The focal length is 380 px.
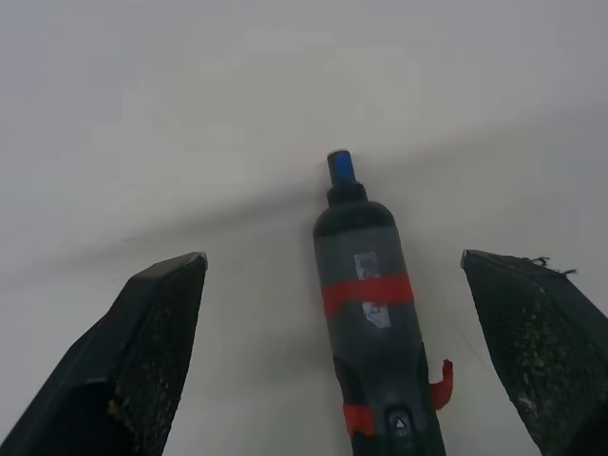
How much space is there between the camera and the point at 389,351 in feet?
0.433

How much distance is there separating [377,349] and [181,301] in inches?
3.07

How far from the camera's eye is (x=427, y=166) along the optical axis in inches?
6.70

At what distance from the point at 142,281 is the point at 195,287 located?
1.9cm

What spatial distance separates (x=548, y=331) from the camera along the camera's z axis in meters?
0.068

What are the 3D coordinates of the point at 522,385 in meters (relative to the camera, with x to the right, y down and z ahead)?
(0.045, 0.032, 0.077)

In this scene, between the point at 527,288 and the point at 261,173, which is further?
the point at 261,173

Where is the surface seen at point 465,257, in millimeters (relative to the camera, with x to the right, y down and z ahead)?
(45, 7, 103)

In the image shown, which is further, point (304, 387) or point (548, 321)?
point (304, 387)

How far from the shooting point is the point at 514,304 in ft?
0.256

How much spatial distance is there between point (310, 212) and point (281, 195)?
0.015 metres

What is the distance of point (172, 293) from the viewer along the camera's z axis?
76mm

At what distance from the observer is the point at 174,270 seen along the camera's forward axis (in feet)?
0.264

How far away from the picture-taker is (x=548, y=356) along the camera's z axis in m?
0.068

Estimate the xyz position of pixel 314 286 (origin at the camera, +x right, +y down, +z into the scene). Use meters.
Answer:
(0.004, 0.024, 0.160)

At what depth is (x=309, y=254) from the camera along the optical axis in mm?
164

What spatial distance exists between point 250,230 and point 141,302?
99 mm

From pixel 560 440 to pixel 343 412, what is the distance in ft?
0.307

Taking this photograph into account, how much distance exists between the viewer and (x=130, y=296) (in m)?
0.069
